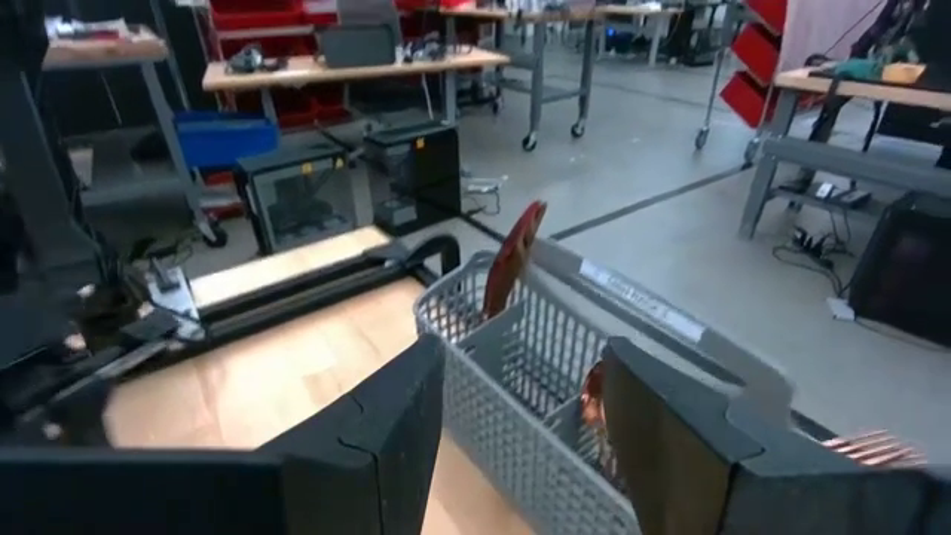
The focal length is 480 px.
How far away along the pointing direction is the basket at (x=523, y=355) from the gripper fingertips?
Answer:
31.5 centimeters
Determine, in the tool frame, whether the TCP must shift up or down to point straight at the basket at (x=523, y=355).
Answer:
down
